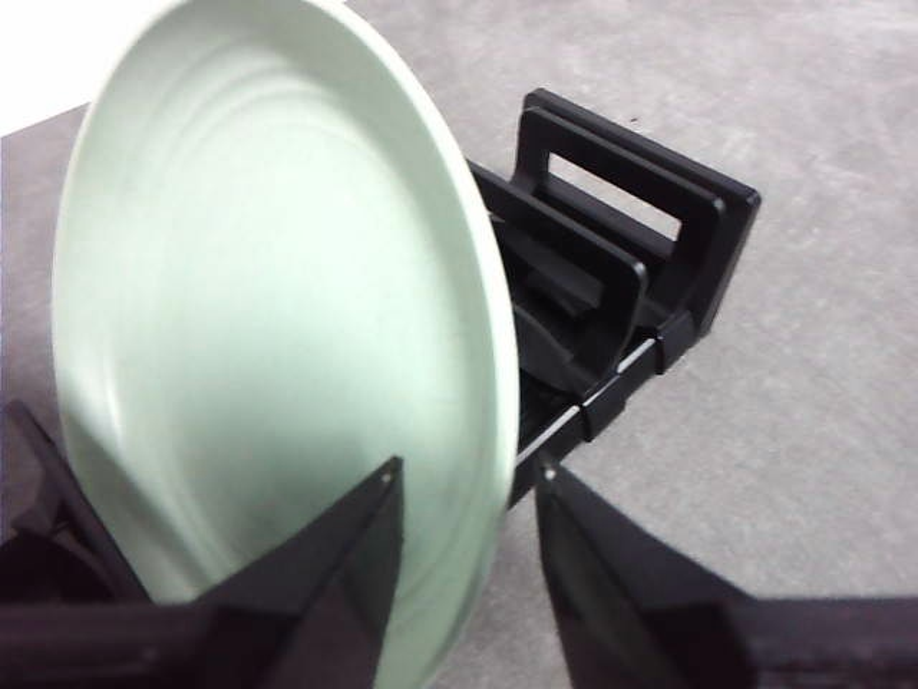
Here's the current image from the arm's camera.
Which ways, and how much each, should the gripper shift so its fingertips land on the black rack near <613, 297>? Tell me briefly.
Roughly 0.054 meters right, 0.002 meters up and 0.123 meters forward.
